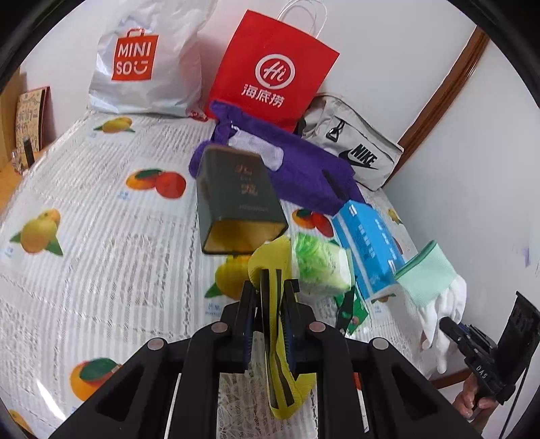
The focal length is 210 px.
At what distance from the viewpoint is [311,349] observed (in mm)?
71

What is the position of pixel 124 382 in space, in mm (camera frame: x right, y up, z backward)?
(-47, -49, -43)

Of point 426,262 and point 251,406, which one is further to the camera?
point 426,262

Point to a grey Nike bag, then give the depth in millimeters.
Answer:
(354, 149), 483 millimeters

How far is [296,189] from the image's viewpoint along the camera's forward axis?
1.051ft

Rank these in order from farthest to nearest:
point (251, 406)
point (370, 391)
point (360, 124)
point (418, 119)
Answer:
point (418, 119) > point (360, 124) > point (251, 406) > point (370, 391)

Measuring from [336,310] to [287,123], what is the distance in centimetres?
42.9

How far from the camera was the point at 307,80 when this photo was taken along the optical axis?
367 mm

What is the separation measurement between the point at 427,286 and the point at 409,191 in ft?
2.151

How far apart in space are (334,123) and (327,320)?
1.522ft

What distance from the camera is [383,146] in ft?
1.676

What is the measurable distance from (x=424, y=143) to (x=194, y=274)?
0.904 metres

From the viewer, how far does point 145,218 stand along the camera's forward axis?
0.671ft

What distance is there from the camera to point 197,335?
0.233ft

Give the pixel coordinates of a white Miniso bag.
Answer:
(145,68)

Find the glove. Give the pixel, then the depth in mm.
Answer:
[435, 280], 179 mm

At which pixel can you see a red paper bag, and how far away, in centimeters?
(270, 68), 33.4 centimeters

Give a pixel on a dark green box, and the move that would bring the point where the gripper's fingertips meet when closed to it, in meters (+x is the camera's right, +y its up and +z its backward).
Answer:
(236, 196), offset (-0.028, 0.071, -0.065)

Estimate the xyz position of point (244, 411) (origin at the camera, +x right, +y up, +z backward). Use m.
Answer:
(-0.019, -0.156, -0.132)

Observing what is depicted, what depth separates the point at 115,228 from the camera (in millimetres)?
180

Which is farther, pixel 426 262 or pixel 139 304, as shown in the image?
pixel 426 262

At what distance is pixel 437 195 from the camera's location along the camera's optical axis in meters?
0.554
